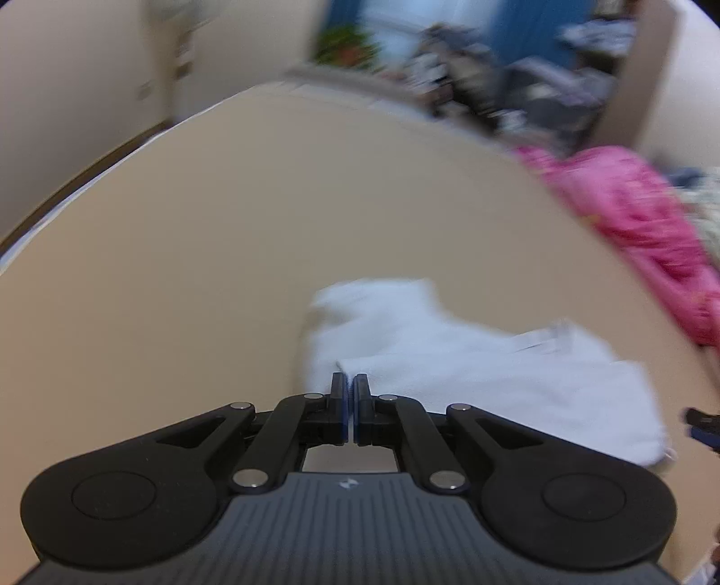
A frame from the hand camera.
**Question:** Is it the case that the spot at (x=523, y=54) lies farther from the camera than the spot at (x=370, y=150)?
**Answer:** Yes

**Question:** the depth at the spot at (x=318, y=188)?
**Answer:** About 47.6 centimeters

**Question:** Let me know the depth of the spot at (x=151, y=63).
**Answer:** About 116.7 centimeters

